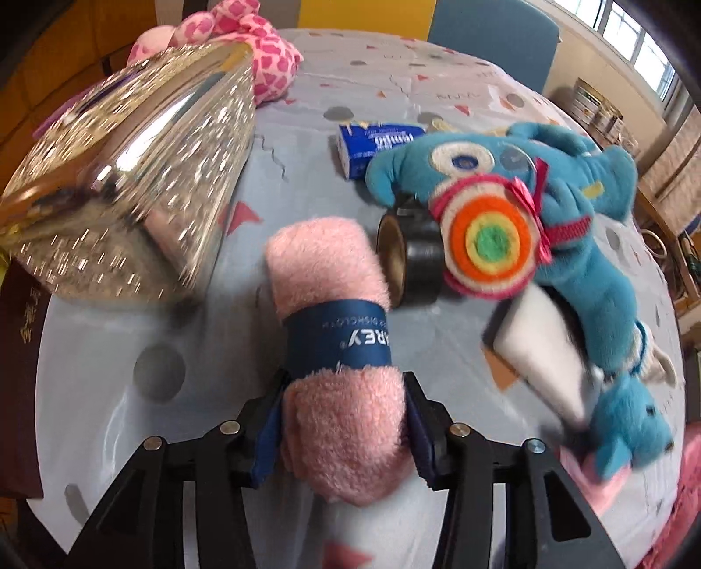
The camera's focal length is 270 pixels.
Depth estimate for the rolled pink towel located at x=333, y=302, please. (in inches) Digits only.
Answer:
3.8
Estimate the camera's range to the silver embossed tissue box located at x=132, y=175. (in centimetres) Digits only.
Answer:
5.2
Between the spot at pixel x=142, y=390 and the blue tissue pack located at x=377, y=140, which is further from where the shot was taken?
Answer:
blue tissue pack located at x=377, y=140
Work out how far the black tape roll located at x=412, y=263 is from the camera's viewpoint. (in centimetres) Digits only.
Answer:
11.1
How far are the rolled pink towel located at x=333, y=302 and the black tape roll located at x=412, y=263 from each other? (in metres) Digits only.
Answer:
0.040
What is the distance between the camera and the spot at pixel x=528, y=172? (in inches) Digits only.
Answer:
4.0
